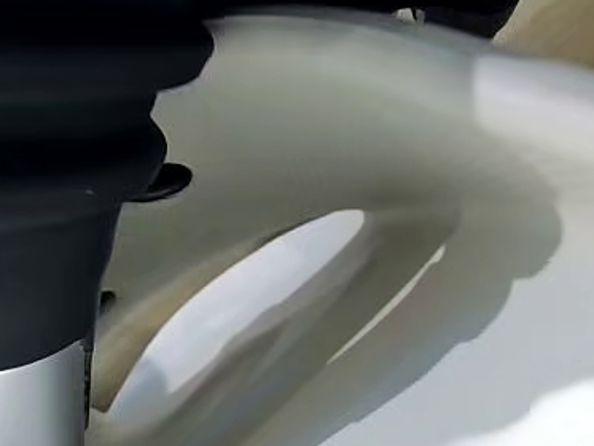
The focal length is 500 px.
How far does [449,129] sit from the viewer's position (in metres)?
0.101

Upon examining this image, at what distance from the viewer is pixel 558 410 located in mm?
101

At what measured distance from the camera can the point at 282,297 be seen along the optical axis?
0.478ft

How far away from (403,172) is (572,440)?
0.065 metres

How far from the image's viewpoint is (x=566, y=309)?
0.111m

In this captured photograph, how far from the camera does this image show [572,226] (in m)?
0.114

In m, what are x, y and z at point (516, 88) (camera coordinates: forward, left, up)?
(0.098, -0.042, 0.026)

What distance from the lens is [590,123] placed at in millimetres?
103

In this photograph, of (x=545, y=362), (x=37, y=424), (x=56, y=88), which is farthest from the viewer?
(x=545, y=362)

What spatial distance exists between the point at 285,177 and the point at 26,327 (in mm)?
67

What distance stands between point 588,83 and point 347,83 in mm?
52

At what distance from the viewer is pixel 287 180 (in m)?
0.120

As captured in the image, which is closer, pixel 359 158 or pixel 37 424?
pixel 37 424

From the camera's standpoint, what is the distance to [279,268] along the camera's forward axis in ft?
0.484

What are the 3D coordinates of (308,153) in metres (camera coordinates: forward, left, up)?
(0.110, -0.002, 0.015)

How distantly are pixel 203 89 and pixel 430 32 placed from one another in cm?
4.3

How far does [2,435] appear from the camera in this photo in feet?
0.237

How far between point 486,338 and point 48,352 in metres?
0.090

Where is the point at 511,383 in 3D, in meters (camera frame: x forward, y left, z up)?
(0.108, -0.047, -0.035)

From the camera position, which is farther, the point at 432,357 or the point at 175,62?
the point at 432,357

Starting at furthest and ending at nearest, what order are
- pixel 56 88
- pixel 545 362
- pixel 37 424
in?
pixel 545 362 → pixel 37 424 → pixel 56 88

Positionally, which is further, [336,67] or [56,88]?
[336,67]
